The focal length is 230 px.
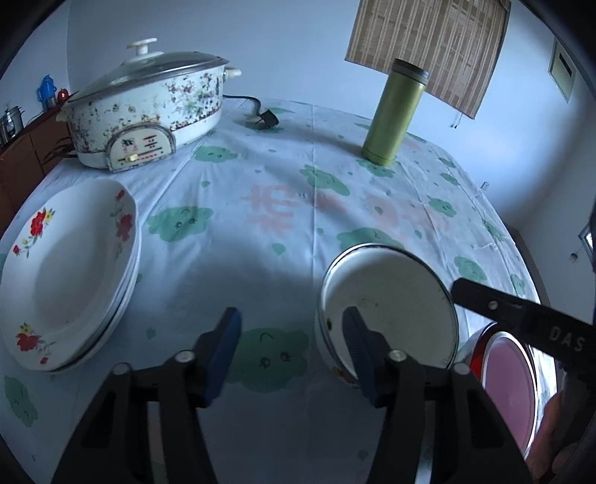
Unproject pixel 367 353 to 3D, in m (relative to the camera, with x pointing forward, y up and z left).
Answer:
(0.081, -0.039, -0.030)

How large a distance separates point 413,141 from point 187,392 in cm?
66.1

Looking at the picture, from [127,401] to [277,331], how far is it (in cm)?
11.6

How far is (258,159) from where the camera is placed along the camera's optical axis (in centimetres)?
27.8

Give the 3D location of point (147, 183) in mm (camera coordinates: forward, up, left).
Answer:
(222, 85, 170)

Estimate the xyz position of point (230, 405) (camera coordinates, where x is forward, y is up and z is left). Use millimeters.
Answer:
(116, -94, 38)

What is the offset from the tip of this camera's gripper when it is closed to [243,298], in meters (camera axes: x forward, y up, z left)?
(0.033, 0.003, 0.035)

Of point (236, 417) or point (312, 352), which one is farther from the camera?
point (312, 352)

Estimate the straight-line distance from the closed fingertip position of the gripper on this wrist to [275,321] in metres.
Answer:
0.032

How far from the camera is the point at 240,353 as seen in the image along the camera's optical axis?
13.9 cm

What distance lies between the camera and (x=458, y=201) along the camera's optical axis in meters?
0.338

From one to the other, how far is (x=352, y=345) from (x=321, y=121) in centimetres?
45.2

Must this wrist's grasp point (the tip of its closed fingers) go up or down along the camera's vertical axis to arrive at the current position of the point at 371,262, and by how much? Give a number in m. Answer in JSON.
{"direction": "up", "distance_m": 0.030}

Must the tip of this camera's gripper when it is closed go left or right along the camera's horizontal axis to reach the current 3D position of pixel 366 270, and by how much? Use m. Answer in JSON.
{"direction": "right", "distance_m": 0.055}

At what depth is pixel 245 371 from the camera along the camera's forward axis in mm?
132

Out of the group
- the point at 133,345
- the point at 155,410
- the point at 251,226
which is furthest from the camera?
the point at 251,226

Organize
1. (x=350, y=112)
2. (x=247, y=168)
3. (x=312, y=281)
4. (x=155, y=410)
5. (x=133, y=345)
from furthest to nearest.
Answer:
(x=350, y=112), (x=247, y=168), (x=312, y=281), (x=133, y=345), (x=155, y=410)

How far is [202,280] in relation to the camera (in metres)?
0.166

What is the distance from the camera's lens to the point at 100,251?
139mm

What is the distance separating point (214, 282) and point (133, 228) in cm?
7.4

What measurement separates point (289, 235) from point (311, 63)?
1592 mm

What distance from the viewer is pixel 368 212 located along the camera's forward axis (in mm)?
249

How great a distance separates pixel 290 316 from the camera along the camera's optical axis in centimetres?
16.2

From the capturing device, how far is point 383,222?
0.805 ft

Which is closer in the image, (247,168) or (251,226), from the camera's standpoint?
(251,226)

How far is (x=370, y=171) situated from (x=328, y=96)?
1.431 meters

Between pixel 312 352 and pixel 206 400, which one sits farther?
pixel 312 352
